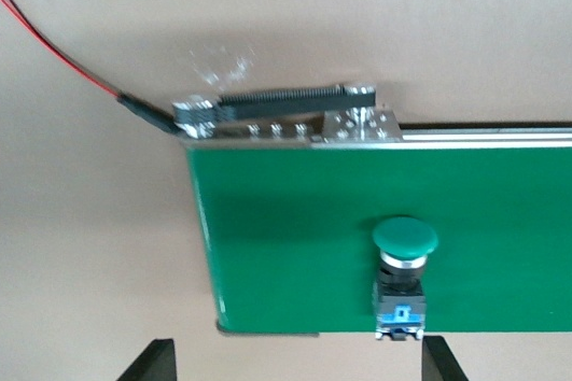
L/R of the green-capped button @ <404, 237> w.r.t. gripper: right
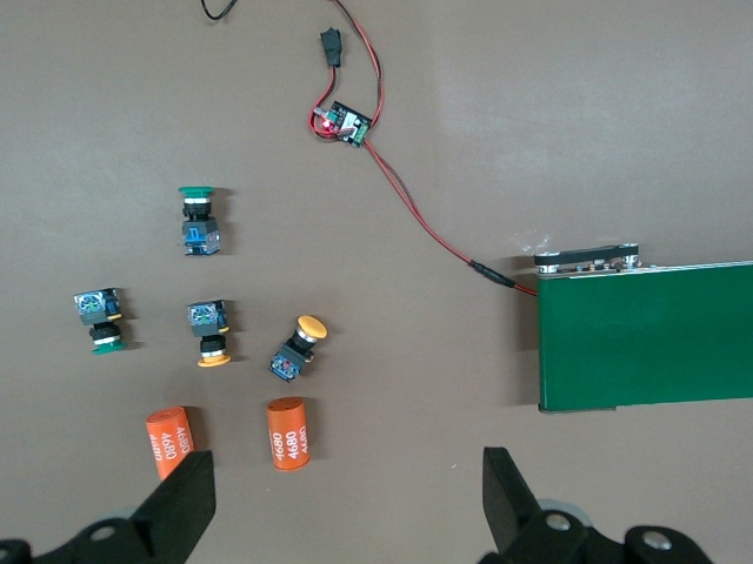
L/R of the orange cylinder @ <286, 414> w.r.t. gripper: left
